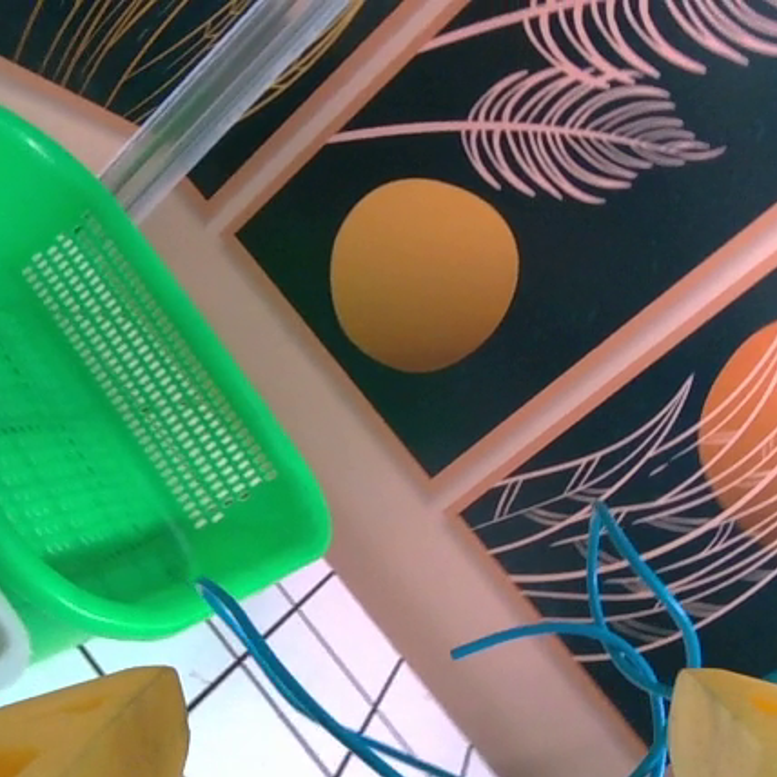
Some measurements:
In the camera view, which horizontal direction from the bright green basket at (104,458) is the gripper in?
Right.

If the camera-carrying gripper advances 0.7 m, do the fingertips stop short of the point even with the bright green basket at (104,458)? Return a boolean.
False

